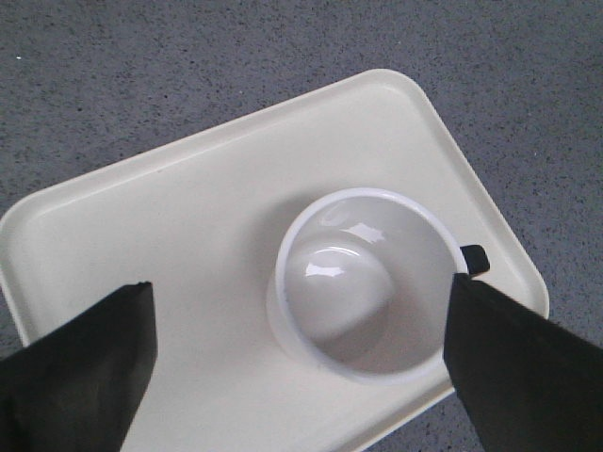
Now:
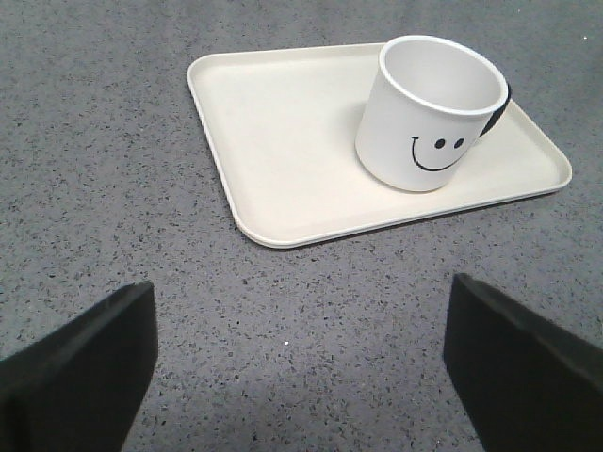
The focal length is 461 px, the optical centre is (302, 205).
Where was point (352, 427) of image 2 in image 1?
out of view
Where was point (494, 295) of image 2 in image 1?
on the gripper
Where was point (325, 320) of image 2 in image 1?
out of view
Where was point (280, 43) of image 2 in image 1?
[143, 121]
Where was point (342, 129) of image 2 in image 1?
[245, 294]
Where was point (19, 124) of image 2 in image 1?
out of view
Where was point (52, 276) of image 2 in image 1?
out of view
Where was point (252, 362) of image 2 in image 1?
out of view
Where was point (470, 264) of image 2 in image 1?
out of view
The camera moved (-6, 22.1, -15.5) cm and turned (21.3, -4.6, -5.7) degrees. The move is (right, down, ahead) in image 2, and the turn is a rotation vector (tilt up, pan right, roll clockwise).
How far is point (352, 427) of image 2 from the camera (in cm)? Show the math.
In image 1: out of view, so can't triangulate
Depth by eye ≈ 25.4 cm
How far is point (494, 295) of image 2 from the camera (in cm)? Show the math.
In image 1: it moves with the camera, so can't triangulate
Depth by eye ≈ 9.5 cm
